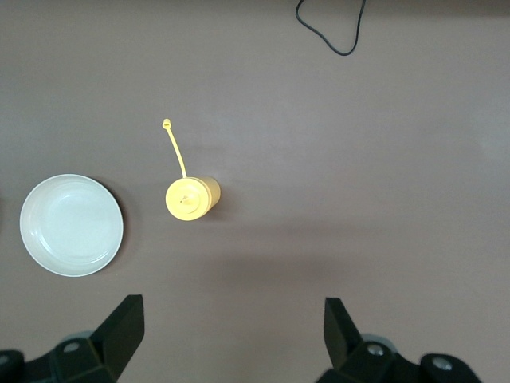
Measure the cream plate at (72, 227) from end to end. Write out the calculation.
Physical size ≈ 19.6 cm
Endpoints: (34, 188), (107, 262)
Apparent size = √((107 − 34)² + (262 − 188)²) = 104 px
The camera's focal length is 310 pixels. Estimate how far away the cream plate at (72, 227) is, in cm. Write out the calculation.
Distance from the camera = focal length × physical size ÷ apparent size = 310 × 19.6 ÷ 104 = 58.4 cm
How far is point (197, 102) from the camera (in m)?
0.591
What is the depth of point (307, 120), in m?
0.591
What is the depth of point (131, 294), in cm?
61.7
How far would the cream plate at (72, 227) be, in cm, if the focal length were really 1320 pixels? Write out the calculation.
Distance from the camera = focal length × physical size ÷ apparent size = 1320 × 19.6 ÷ 104 = 248.8 cm
